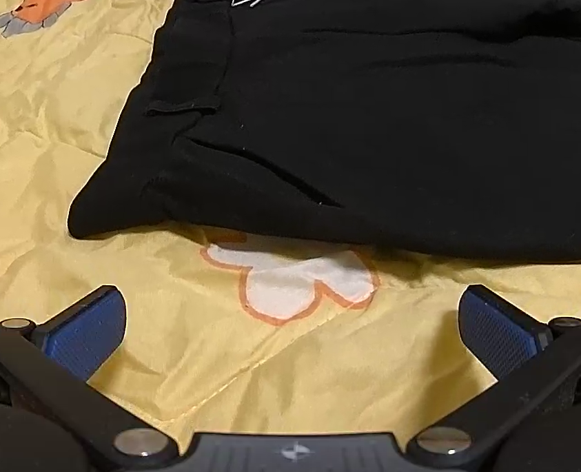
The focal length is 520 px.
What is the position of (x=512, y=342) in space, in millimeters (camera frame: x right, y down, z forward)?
(51, 26, 112)

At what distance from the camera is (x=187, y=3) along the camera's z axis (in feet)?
1.212

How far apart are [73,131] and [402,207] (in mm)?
185

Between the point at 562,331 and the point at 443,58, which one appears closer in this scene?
the point at 562,331

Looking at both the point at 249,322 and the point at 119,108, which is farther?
the point at 119,108

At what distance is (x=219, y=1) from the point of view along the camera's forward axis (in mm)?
366

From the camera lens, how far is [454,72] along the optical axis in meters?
0.278

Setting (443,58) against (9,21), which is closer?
(443,58)

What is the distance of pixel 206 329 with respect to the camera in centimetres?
17.8

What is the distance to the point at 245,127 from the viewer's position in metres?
0.249

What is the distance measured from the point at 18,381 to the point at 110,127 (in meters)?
0.219

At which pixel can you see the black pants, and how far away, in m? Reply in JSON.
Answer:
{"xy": [437, 122], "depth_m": 0.245}

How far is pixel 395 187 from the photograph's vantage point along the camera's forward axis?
21.3cm

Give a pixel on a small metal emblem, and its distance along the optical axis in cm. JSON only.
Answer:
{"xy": [249, 0], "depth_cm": 36.2}

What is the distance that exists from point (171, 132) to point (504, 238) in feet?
0.534

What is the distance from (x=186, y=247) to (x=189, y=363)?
0.052 m

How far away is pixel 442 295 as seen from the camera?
0.181 m

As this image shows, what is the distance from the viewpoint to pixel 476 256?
0.187 meters

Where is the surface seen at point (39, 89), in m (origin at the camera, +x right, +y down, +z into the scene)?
(-0.169, -0.094, 0.308)
